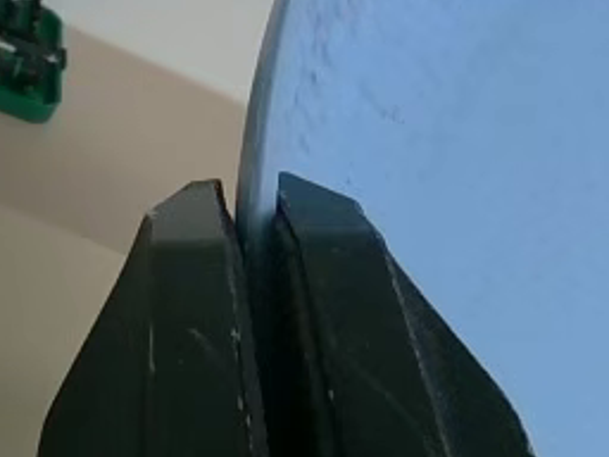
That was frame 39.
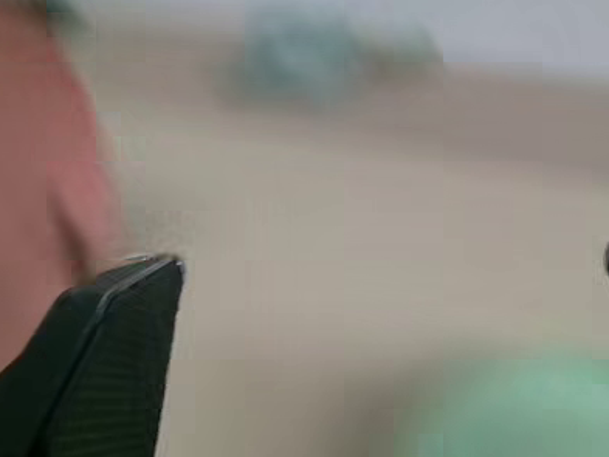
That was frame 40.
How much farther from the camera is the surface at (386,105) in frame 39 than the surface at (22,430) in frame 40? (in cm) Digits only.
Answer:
6.9
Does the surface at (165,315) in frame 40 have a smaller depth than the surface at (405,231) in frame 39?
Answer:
Yes
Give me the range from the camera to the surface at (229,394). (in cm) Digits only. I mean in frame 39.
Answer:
6.7
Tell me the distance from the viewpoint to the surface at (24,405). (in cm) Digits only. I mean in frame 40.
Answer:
6.2
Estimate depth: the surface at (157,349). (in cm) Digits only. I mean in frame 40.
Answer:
9.0
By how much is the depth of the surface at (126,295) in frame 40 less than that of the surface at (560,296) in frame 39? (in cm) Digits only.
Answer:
6.3
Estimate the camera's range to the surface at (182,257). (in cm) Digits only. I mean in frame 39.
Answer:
7.8
